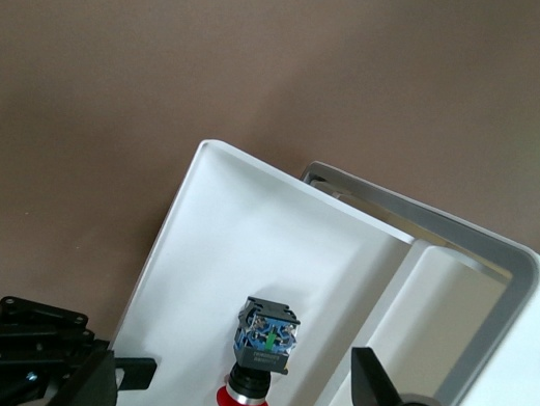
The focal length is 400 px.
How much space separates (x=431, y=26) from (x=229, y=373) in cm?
38.8

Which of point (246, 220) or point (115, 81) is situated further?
point (115, 81)

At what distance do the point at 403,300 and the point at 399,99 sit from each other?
0.274 meters

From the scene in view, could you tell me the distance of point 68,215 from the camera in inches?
15.19

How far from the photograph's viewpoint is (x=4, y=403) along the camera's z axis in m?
0.208

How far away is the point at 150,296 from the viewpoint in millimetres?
274

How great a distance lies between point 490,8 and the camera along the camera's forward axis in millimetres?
429

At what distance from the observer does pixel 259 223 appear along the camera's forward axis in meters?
0.279

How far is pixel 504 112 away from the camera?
467 mm

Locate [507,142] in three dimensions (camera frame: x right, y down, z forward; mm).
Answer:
(280, -71, 479)

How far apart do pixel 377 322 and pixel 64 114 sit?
32.0cm

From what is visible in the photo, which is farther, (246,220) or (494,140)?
(494,140)

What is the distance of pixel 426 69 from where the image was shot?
1.412 ft

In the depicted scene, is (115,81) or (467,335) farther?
(115,81)

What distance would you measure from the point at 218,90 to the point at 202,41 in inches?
1.84

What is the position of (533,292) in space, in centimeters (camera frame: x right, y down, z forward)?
(10.3, 3.5, 15.8)

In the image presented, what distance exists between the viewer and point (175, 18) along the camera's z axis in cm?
36.3

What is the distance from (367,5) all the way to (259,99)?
14.0cm

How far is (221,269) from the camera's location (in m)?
0.282

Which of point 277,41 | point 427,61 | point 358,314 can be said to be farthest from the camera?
point 427,61

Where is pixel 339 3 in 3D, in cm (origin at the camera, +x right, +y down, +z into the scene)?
(6.7, -19.3, 39.2)

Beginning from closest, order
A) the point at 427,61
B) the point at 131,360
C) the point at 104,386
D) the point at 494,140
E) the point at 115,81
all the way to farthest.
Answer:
the point at 104,386 < the point at 131,360 < the point at 115,81 < the point at 427,61 < the point at 494,140

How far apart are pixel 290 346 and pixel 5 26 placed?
1.153 feet
